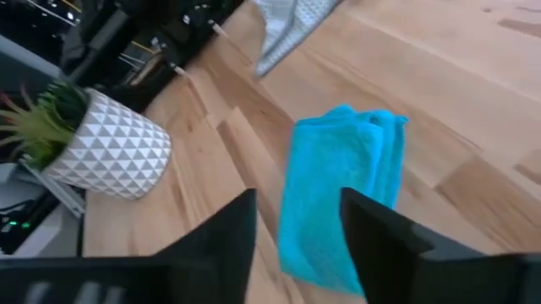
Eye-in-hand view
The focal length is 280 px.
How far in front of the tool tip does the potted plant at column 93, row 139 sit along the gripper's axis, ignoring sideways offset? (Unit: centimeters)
about 21.0 cm
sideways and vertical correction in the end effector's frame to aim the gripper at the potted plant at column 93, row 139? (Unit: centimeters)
22.5 cm left and 4.2 cm down
